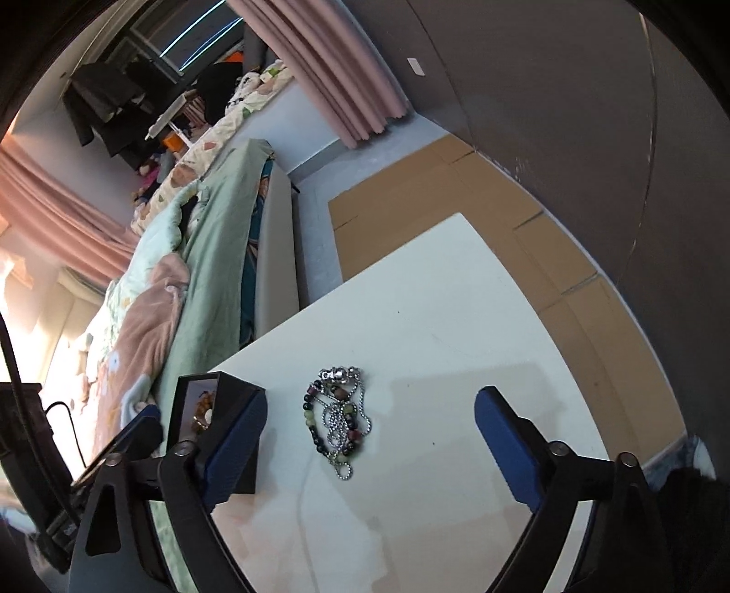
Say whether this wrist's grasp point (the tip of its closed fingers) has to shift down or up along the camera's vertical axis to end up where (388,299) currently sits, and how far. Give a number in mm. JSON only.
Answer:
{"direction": "up", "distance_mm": 49}

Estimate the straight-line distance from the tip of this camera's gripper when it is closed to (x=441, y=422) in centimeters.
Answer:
7.6

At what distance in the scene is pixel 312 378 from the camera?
0.251 meters

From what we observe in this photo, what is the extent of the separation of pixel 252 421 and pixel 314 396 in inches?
5.92

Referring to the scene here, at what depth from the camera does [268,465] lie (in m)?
0.231

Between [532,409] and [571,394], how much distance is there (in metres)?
0.027

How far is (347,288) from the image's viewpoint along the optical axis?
0.912ft

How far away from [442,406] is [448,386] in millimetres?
15

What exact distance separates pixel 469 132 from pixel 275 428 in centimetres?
111.0

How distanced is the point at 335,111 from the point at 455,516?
156.6 centimetres

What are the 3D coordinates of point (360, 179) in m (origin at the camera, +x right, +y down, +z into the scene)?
(-0.042, -0.647, 1.236)

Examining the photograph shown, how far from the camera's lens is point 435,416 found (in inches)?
7.09

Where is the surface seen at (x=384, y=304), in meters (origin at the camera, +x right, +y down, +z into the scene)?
(0.014, -0.009, 0.245)

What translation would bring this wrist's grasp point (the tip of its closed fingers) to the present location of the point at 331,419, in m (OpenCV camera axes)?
(-0.032, 0.051, 0.090)

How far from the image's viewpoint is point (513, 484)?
6.9 centimetres

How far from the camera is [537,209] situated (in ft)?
2.249

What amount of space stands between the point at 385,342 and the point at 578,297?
1.887 ft

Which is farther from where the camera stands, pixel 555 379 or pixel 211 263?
pixel 211 263

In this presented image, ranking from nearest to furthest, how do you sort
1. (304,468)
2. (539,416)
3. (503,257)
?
(539,416) < (304,468) < (503,257)

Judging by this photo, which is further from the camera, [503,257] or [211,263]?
[503,257]

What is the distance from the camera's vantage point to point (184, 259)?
2.187 feet

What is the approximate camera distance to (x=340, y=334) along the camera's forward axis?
0.258 metres

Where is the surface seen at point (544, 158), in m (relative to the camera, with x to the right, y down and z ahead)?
(0.440, -0.389, 0.520)

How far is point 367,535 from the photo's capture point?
15.9 cm

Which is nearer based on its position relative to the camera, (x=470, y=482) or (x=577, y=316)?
(x=470, y=482)

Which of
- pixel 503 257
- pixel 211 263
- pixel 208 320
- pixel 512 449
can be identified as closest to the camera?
pixel 512 449

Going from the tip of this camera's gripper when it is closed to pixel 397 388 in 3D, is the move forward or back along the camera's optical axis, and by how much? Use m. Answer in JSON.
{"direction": "forward", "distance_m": 0.075}
